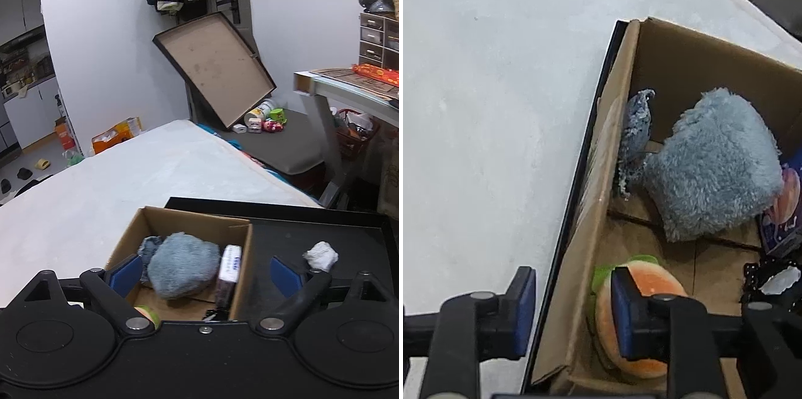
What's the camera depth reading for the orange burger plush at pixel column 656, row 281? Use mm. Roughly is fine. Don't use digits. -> One hundred ninety-three millimetres
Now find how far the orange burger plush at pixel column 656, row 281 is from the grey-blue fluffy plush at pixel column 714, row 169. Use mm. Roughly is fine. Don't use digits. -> Fifty-eight millimetres
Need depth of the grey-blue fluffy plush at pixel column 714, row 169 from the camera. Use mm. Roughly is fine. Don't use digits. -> One hundred ninety-nine millimetres
